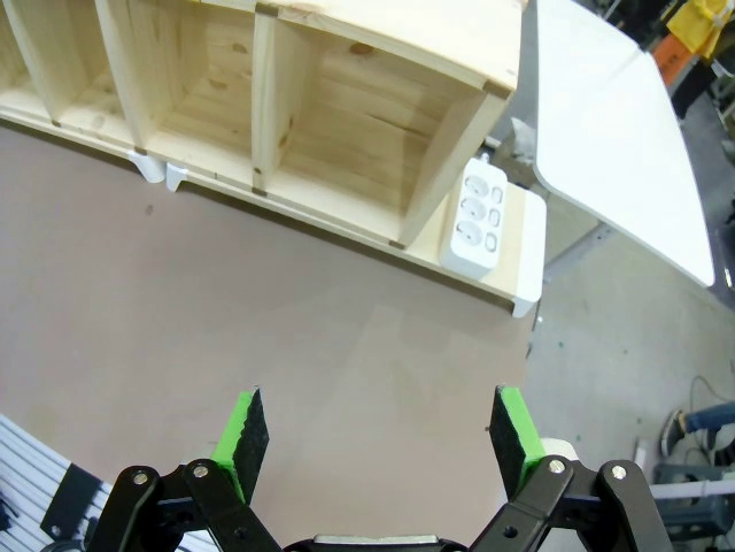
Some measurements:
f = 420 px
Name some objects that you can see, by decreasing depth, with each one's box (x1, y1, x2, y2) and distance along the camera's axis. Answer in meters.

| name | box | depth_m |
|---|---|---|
| dark shoe | [706, 429, 719, 452] | 1.674 |
| dark shoe | [660, 409, 684, 458] | 1.635 |
| white table | [534, 0, 714, 286] | 0.876 |
| wooden cubby shelf | [0, 0, 535, 302] | 0.578 |
| white power strip | [440, 159, 508, 279] | 0.522 |

